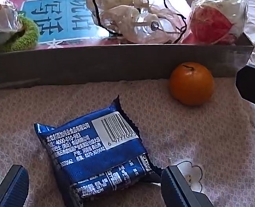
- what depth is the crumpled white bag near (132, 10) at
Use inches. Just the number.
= 7.9
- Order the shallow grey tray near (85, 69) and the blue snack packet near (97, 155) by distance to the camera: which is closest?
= blue snack packet
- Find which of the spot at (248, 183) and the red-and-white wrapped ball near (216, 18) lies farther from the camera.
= red-and-white wrapped ball near (216, 18)
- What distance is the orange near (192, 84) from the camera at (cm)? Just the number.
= 18.4
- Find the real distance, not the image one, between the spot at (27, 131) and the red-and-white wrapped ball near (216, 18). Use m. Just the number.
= 0.178
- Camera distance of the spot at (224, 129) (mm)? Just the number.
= 187
